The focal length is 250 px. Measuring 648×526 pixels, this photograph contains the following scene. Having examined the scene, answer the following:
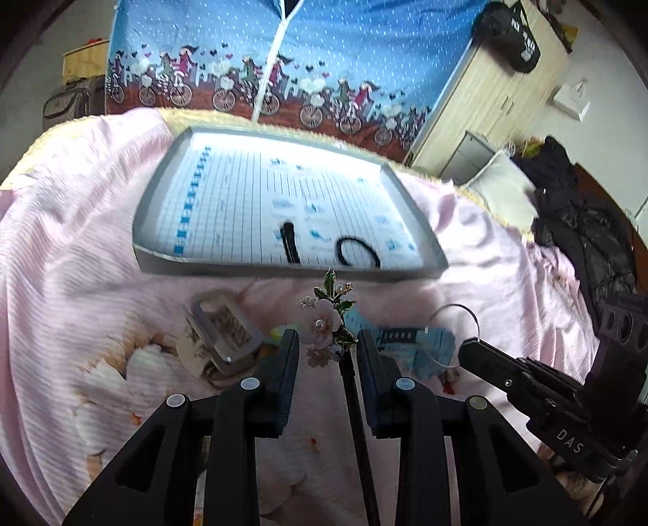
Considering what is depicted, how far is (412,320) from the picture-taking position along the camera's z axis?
25.3 centimetres

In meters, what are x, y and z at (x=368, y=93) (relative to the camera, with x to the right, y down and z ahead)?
(0.176, -0.732, 0.813)

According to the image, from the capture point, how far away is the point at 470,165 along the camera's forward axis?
41.45 inches

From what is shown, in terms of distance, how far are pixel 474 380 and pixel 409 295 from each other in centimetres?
12.6

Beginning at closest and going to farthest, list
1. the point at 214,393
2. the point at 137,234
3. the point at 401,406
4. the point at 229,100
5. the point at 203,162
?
the point at 401,406
the point at 214,393
the point at 137,234
the point at 203,162
the point at 229,100

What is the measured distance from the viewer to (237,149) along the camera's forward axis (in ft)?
1.08

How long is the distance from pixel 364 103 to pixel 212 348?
1058mm

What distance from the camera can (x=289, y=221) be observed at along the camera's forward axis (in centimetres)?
26.1

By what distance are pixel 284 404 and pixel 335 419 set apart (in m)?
0.09

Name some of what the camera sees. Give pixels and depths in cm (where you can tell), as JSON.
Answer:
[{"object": "black hair tie", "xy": [359, 253]}, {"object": "pink blanket", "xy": [73, 259]}, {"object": "grey tray", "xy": [284, 269], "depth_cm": 20.9}, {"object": "short black clip", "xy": [290, 243], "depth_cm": 25.5}, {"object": "flower hairpin", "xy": [326, 324], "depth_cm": 11.7}]

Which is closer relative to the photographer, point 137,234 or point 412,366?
point 137,234

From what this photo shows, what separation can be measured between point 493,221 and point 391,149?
2.379 feet

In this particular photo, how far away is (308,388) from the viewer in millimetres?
157

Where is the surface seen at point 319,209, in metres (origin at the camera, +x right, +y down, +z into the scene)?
(-0.008, -0.081, 0.311)

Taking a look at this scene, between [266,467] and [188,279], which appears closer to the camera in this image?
[266,467]

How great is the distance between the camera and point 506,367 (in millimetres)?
111

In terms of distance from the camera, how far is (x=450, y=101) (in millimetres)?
908

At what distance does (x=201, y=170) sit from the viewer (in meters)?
0.27
